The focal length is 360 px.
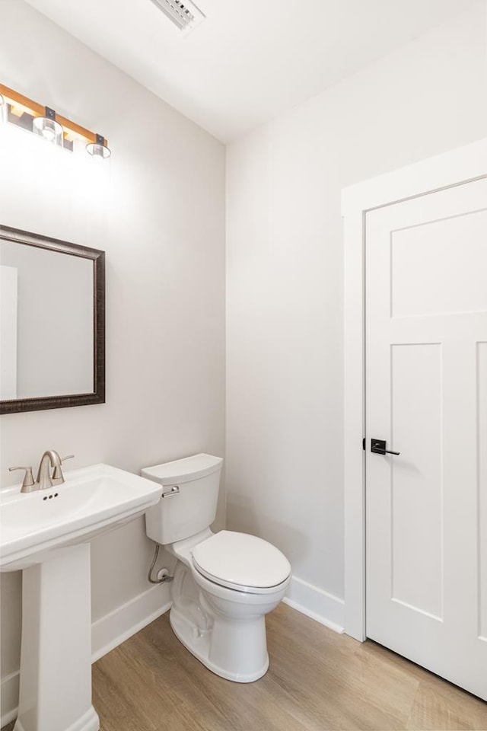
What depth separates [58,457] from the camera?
4.57 feet

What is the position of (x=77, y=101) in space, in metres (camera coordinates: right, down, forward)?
(-0.71, -1.13, 1.55)

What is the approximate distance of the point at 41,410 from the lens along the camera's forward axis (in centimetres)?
144

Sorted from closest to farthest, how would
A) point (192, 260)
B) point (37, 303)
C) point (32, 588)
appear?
point (32, 588) → point (37, 303) → point (192, 260)

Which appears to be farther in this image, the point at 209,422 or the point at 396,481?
the point at 209,422

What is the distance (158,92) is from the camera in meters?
1.85

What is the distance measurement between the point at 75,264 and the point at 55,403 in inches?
23.3

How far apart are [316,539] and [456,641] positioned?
0.67m

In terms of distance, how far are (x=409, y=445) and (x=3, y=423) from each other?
5.36 ft

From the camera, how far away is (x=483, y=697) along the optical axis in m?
1.38

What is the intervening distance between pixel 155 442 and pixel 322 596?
116 cm

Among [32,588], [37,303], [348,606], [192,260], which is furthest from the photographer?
[192,260]

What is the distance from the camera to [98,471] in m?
1.56

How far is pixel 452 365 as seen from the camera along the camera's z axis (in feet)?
4.77

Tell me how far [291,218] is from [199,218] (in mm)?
541

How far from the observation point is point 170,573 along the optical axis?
6.29ft

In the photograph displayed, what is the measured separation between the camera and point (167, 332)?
194 centimetres

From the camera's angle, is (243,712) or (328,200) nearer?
(243,712)

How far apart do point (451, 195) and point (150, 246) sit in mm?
1368

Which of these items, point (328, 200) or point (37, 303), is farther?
point (328, 200)

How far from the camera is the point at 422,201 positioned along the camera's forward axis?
152cm

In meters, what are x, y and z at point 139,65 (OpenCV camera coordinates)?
(-0.48, -1.39, 1.68)

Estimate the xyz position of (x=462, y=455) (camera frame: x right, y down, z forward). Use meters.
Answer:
(0.87, 0.36, 1.44)
